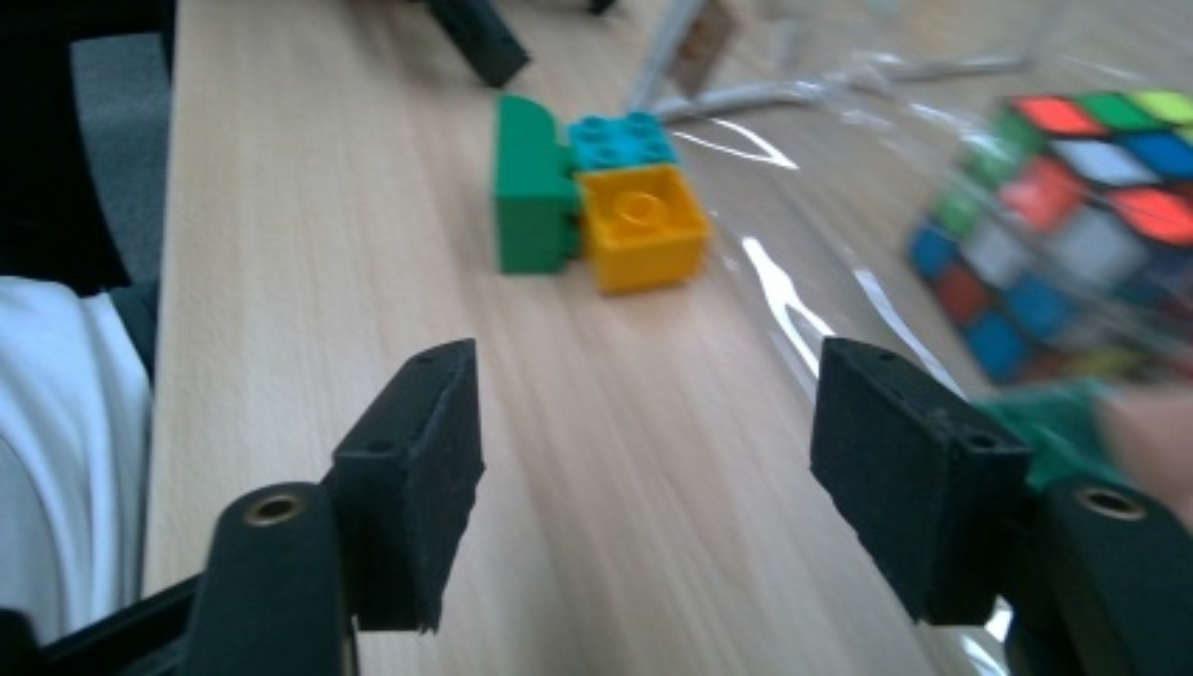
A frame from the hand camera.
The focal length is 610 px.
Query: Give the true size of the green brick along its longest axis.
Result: 5.1 centimeters
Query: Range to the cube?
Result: 14.2 centimeters
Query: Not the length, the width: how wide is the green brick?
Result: 2.1 centimeters
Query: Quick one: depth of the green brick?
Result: 16.5 centimeters
